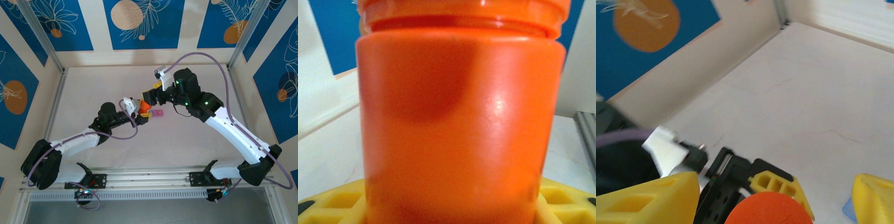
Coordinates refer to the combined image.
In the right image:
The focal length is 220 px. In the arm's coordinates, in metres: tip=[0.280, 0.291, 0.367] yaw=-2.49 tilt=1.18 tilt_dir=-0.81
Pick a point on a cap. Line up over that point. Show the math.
Cap: at (768, 220)
Spot straight below the gripper: (789, 204)
Gap right in the picture ≈ -0.011 m
Gap up in the picture ≈ -0.008 m
Picture right, in the arm's axes = (cos(yaw), sin(yaw)) = (cos(-2.49), sin(-2.49)) = (-0.795, -0.606)
Picture up, in the arm's axes = (-sin(yaw), cos(yaw)) = (0.606, -0.795)
Move = gap right · picture right + gap up · picture up = -0.011 · (-0.795, -0.606) + (-0.008) · (0.606, -0.795) = (0.004, 0.013) m
Goal = tip + move = (0.280, 0.291) + (0.004, 0.013) = (0.284, 0.304) m
Distance to move = √(0.004² + 0.013²) = 0.014 m
Lined up before moving (within 0.02 m)? 0.014 < 0.02, so yes
